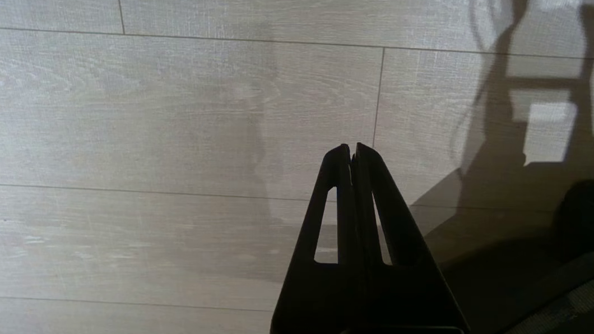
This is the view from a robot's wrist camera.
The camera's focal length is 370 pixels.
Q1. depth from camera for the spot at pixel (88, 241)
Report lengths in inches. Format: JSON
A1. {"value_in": 21.2}

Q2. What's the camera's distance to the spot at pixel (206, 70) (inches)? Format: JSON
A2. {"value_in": 16.6}

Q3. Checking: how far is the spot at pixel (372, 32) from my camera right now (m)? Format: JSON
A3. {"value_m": 0.388}

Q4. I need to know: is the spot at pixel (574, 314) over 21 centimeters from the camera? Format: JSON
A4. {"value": true}

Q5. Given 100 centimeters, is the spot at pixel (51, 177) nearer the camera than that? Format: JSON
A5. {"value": true}

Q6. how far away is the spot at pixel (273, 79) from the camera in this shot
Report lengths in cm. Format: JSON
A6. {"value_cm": 41.8}

